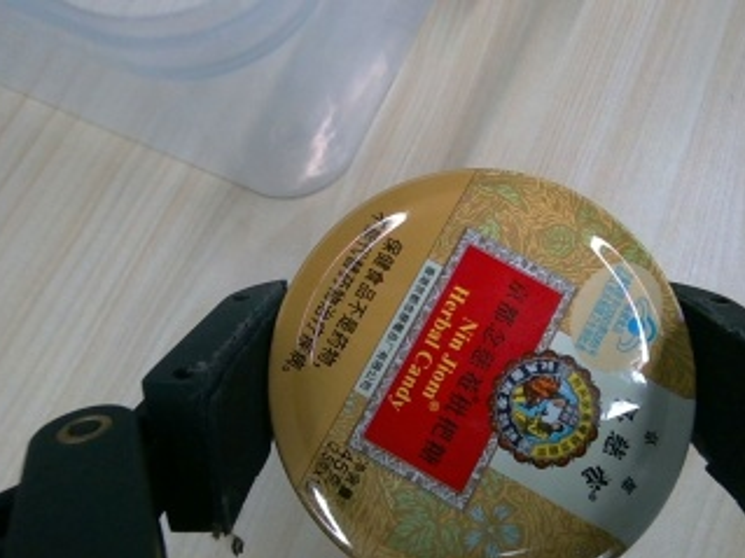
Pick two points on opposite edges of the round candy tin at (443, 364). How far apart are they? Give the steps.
True size ≈ 6.7 cm
Edges: (272, 364), (692, 364)
Size in the image = 692 - 272 = 420 px
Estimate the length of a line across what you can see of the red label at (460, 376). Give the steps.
True size ≈ 3.4 cm
Edges: (411, 466), (518, 272)
Size in the image = √((518 - 411)² + (466 - 272)²) = 222 px
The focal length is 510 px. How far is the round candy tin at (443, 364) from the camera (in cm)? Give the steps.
Depth = focal length · true size / size in the image = 510 · 6.7 / 420 = 8.1 cm
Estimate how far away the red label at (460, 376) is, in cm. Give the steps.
Depth = focal length · true size / size in the image = 510 · 3.4 / 222 = 7.8 cm
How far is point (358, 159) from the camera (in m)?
0.21
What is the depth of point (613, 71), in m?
0.22
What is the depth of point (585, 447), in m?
0.08
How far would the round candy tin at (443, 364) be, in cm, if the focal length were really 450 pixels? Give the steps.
Depth = focal length · true size / size in the image = 450 · 6.7 / 420 = 7.2 cm
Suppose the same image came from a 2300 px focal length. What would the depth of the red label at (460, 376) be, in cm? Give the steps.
Depth = focal length · true size / size in the image = 2300 · 3.4 / 222 = 35.2 cm
